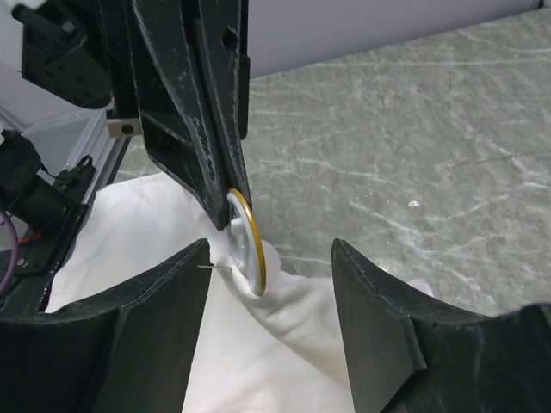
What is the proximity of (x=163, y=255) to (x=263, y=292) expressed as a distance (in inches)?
12.51

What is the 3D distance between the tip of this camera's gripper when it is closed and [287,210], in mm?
258

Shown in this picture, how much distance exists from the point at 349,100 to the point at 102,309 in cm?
48.1

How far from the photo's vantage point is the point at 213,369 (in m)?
0.313

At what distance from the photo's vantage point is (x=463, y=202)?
35.0 cm

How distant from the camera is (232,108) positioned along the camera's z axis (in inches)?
5.71

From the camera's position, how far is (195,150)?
0.145 m

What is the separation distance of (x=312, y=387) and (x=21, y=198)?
1.434 feet

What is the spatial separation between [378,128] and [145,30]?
361 millimetres

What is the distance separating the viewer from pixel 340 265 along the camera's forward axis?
0.121 m

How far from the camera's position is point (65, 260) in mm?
463

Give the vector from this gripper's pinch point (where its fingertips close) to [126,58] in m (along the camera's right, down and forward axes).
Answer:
(-0.073, -0.091, 0.019)

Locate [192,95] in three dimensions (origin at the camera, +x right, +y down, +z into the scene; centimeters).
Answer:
(-3.7, -4.5, 14.0)

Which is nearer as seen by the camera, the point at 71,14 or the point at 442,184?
the point at 71,14

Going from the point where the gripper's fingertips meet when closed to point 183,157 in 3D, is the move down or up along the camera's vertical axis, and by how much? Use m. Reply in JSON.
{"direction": "up", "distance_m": 0.043}

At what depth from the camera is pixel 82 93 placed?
259 mm

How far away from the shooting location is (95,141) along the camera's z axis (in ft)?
2.033

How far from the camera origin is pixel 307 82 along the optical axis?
55.4 centimetres

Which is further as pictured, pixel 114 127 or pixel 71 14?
pixel 71 14

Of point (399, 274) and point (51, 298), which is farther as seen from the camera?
point (51, 298)

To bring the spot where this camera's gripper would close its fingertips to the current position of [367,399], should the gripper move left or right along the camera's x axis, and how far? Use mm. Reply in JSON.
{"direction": "right", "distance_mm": 27}

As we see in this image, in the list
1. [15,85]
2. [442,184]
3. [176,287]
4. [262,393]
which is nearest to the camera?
[176,287]

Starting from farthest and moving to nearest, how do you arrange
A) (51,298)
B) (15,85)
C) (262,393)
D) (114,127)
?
(15,85) > (51,298) > (262,393) > (114,127)

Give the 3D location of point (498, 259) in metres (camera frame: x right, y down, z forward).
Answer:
(0.198, 0.050, 0.307)

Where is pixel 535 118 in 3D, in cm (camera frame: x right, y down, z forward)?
(29.4, -10.0, 38.9)

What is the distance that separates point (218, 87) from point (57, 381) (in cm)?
12.0

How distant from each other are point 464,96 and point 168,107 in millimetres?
411
